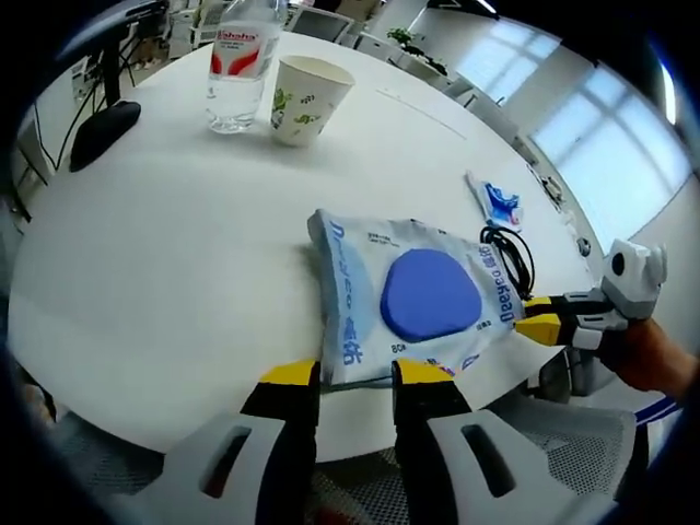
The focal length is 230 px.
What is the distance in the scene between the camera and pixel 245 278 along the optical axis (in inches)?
4.98

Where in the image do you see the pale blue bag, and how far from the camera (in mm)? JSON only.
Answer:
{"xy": [410, 295], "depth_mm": 159}

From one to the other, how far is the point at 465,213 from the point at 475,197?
7.7 centimetres

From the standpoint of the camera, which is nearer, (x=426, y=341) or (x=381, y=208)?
(x=426, y=341)

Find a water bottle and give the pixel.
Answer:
(241, 60)

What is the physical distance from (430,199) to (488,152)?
0.521 m

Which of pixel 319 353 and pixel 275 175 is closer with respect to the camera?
pixel 319 353

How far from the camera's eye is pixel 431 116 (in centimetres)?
47.1

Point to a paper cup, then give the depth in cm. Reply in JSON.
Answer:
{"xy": [305, 100], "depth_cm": 15.1}

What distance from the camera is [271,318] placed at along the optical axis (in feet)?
0.403

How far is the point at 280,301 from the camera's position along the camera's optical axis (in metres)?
0.130

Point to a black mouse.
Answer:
(95, 135)

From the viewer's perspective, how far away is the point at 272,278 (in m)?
0.135

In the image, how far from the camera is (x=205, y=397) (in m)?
0.085

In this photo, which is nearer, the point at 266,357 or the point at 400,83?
the point at 266,357

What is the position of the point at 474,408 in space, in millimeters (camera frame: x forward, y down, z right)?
(148, 125, 99)

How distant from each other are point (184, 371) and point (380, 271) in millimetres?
141

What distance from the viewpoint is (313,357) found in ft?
0.403

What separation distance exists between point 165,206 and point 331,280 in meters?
0.132

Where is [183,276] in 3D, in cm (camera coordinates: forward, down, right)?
(10.8, 0.9, -10.3)

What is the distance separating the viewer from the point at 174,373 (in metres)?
0.082
